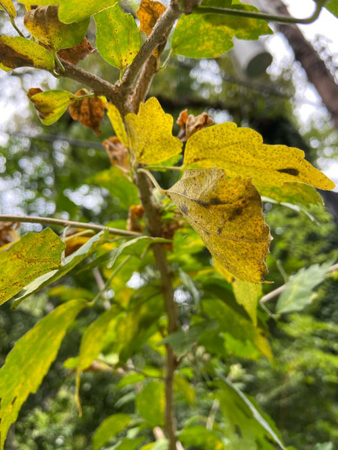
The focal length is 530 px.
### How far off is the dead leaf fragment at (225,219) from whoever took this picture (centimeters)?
Roughly 19.7cm

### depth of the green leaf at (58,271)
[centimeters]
Roughly 21.9cm

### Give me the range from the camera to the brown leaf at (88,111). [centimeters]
Roughly 29.2cm

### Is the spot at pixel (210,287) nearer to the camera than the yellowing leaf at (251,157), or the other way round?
The yellowing leaf at (251,157)

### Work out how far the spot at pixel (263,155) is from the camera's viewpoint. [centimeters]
Roughly 22.8cm

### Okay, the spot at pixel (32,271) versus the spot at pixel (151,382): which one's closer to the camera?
The spot at pixel (32,271)

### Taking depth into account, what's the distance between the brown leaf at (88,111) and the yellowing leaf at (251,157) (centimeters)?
Roughly 10.6cm

